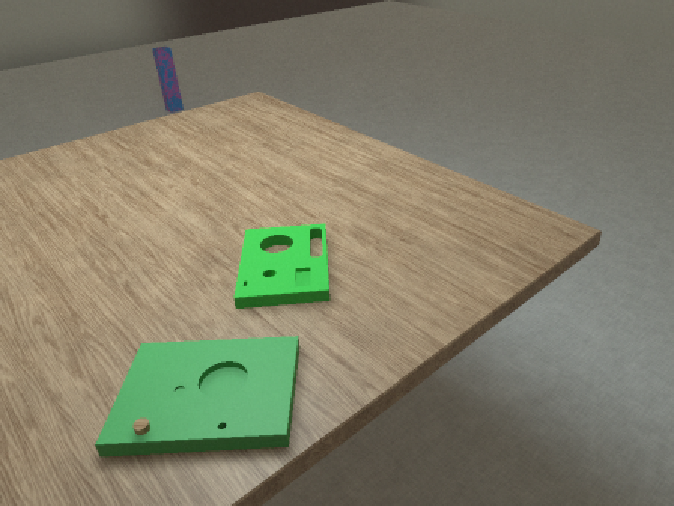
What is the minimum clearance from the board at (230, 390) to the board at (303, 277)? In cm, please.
7.6
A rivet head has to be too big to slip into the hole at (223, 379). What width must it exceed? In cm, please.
5.2
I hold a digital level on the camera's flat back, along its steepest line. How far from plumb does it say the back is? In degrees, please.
34
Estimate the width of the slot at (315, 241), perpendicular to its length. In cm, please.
1.8
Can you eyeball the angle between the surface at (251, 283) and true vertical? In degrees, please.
89
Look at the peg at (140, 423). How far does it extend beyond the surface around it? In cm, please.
0.8
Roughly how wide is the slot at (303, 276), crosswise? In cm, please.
2.0
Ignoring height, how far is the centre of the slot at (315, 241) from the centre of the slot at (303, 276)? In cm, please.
8.6
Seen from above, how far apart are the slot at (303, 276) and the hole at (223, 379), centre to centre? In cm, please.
19.2
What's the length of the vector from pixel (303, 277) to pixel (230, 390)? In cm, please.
20.2
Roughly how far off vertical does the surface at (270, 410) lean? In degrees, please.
90
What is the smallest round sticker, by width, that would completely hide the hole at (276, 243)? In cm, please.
4.9
